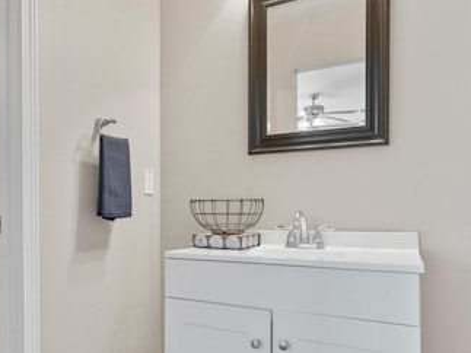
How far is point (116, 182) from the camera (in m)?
1.551
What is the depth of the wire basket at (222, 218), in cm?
176.8
